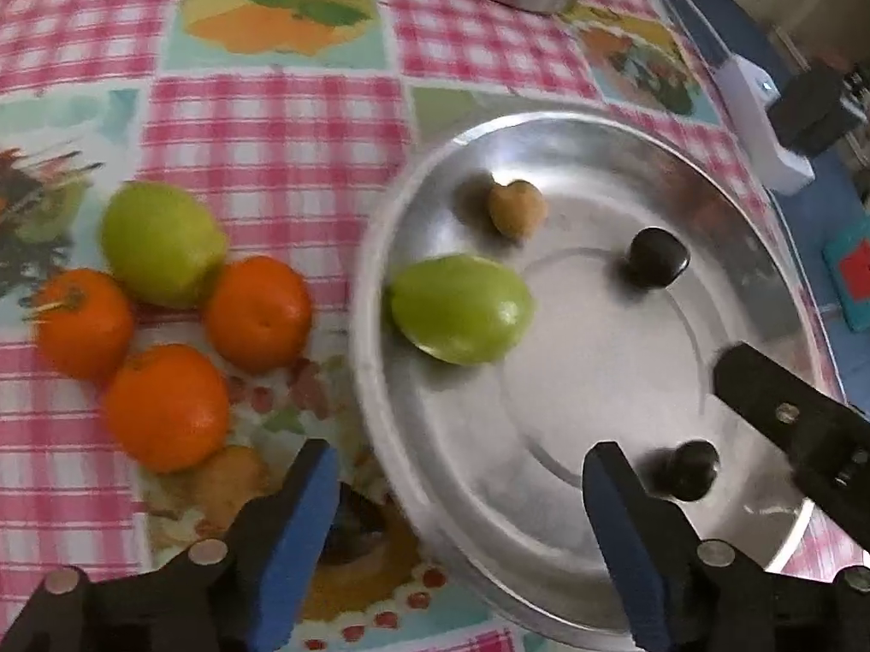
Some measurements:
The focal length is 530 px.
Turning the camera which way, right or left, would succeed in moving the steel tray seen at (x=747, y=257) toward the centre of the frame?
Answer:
Right
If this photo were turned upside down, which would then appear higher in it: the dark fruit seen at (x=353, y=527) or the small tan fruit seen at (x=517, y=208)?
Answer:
The dark fruit
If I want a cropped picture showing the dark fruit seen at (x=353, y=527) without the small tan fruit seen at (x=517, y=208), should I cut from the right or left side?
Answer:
Right
